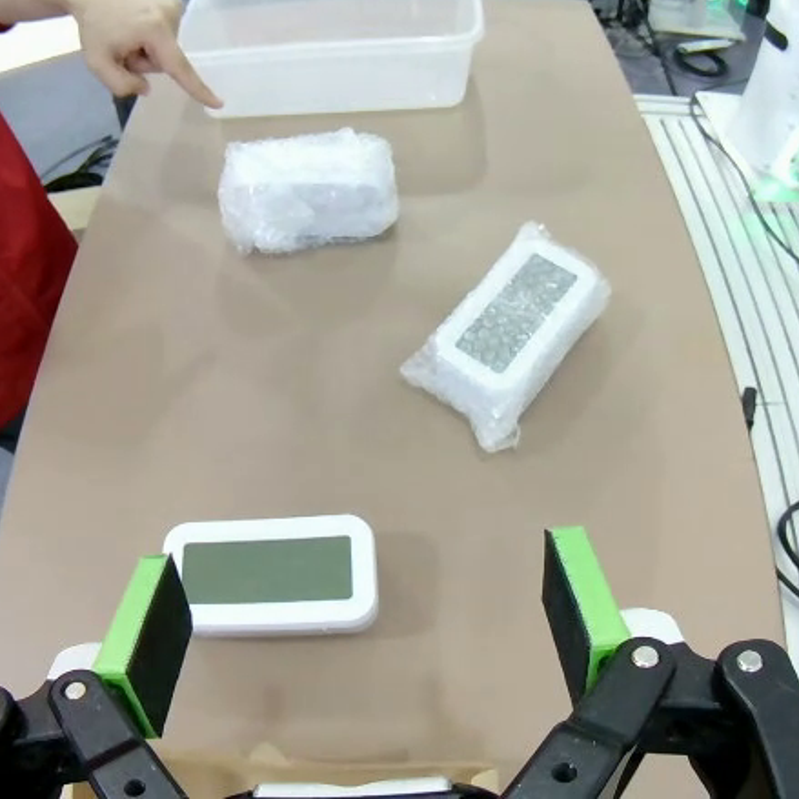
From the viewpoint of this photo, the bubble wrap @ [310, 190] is 21 inches away.
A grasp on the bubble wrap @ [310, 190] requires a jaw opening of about 4 inches.
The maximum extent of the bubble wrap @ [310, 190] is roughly 6 inches.
